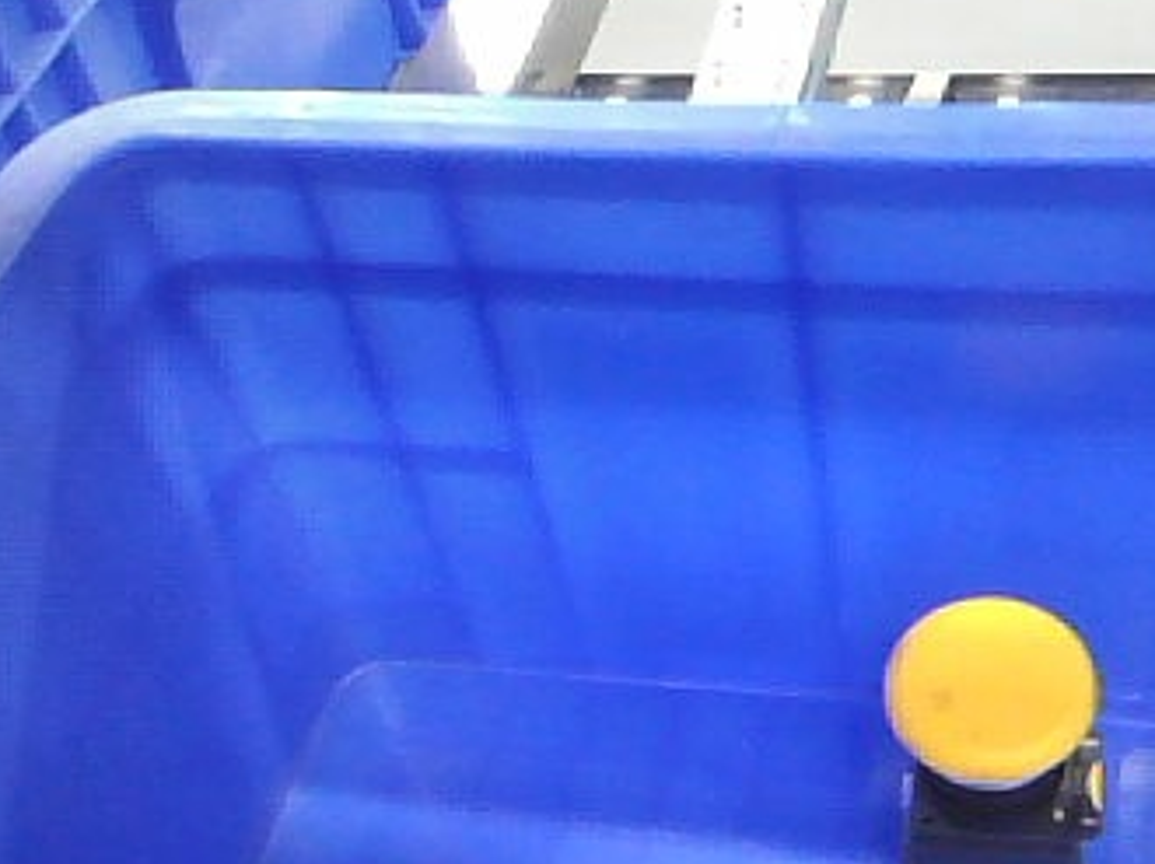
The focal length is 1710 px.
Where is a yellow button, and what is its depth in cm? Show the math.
Position in the image: (992, 680)
Edge pixels: (887, 690), (1097, 690)
Span in the image = 1097 − 887 = 210 px
Real span ≈ 3.7 cm
Depth = focal length × real span ÷ span in the image = 1710 × 3.7 ÷ 210 = 30.1 cm
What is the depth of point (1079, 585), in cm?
35.0
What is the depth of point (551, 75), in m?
0.603
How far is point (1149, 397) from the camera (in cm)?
30.6
